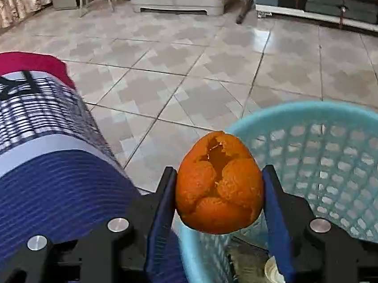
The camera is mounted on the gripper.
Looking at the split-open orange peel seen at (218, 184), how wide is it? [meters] 0.033 meters.
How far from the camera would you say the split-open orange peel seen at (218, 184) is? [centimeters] 9.9 centimeters.
